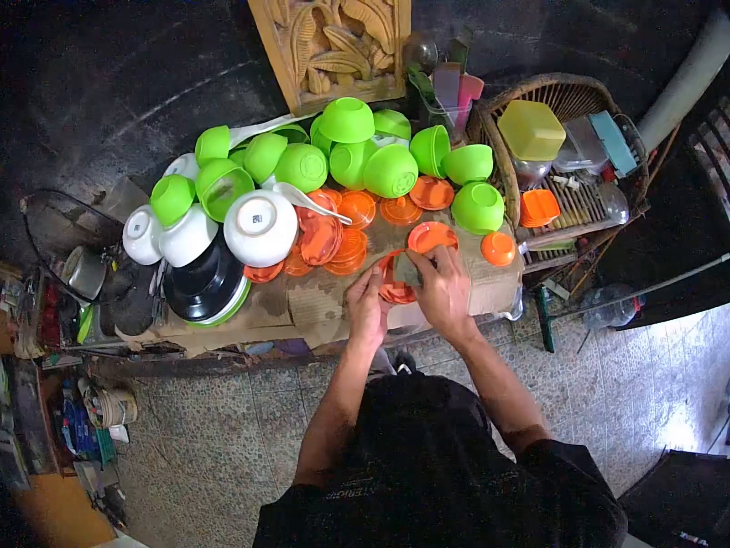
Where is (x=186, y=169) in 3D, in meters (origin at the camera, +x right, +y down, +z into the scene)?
(-0.412, -0.237, 0.515)

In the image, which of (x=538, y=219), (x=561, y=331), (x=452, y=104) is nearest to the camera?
(x=452, y=104)

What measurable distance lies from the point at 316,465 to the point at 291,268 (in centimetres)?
35.7

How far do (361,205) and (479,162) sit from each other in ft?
0.822

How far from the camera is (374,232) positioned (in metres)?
0.553

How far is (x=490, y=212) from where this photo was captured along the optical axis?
49.0cm

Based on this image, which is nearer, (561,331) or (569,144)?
(569,144)

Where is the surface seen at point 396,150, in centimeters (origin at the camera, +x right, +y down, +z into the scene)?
(5.4, -21.9, 46.2)

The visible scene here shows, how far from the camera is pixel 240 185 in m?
0.549

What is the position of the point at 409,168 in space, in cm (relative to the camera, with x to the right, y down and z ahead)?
(7.9, -19.1, 47.9)

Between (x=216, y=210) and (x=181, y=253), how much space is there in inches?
4.74

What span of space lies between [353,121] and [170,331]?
58.7 cm

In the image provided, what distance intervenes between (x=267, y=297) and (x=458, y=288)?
0.340 metres

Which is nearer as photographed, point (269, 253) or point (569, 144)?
point (269, 253)

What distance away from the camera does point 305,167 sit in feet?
1.604

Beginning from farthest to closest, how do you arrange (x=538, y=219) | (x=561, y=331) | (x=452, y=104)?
(x=561, y=331)
(x=538, y=219)
(x=452, y=104)

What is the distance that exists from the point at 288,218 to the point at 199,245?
19.5 centimetres

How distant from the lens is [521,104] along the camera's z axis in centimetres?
45.3

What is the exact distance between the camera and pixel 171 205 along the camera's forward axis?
0.445 meters

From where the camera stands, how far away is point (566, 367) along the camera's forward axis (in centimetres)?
126.0

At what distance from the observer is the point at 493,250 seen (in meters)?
0.480

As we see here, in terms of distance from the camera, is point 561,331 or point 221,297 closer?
point 221,297

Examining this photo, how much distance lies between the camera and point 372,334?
1.402 feet
